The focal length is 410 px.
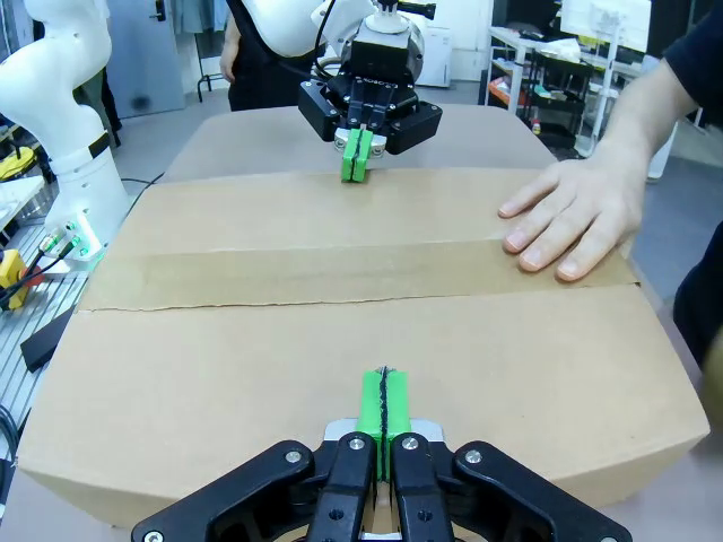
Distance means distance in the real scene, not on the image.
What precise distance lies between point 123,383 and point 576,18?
9.892 ft

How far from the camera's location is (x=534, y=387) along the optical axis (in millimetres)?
155

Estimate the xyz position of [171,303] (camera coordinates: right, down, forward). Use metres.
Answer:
(-0.100, 0.012, 0.198)

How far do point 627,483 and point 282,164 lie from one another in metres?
0.525

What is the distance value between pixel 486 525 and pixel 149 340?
0.161 meters

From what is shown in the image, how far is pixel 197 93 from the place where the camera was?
3.583m

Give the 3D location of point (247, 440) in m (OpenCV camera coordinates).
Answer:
(-0.043, 0.060, 0.140)

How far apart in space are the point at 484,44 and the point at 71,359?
4.126 m

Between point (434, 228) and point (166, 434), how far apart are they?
19.0cm

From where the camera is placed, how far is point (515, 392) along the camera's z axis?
0.154 m

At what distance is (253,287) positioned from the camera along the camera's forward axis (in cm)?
21.4

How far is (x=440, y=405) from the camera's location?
15.1 centimetres

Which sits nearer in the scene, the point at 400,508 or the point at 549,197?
the point at 400,508

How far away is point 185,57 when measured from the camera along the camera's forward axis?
3.251 m

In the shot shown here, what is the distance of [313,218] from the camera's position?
260 mm

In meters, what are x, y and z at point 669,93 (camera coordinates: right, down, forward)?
(0.337, -0.206, 0.322)

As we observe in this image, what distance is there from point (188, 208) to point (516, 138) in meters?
0.548

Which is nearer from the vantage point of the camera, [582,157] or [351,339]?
[351,339]

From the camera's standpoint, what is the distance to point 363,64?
0.323 metres

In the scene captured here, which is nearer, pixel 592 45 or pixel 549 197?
pixel 549 197

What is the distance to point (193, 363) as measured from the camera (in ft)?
0.540

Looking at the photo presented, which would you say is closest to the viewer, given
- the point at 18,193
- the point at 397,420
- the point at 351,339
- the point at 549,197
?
the point at 397,420

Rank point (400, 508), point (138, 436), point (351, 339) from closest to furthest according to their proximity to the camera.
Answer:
point (400, 508)
point (138, 436)
point (351, 339)
